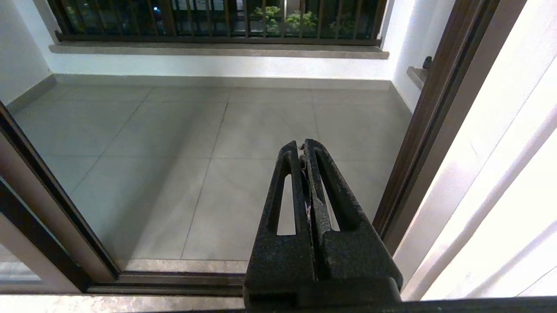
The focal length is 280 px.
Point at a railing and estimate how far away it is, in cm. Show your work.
Position in the image: (304, 22)
Endpoints: (58, 22), (380, 22)
Span in the image = 380 - 58 = 322 px
Real span ≈ 231.6 cm
Distance = focal length · real span / span in the image = 280 · 231.6 / 322 = 201.4 cm
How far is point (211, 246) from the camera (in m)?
1.099
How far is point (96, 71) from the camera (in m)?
2.055
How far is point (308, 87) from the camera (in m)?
1.814
